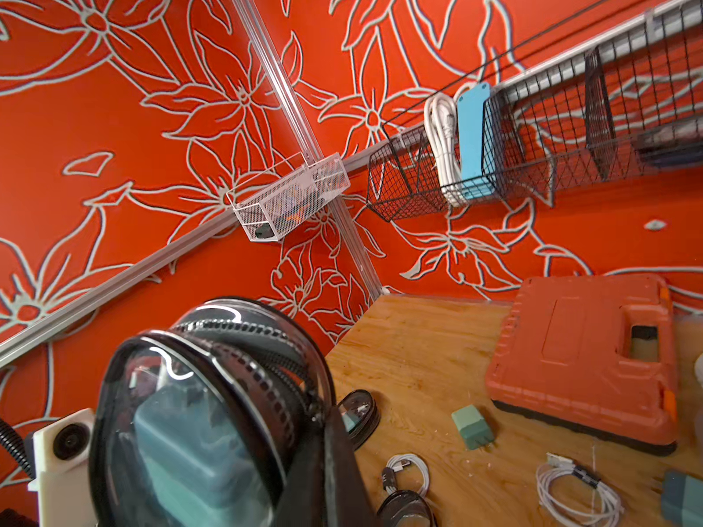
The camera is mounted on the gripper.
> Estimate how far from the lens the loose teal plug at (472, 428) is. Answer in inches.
18 inches
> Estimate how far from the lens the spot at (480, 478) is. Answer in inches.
16 inches
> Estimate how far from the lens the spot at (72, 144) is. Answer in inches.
19 inches
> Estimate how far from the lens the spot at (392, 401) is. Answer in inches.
23 inches
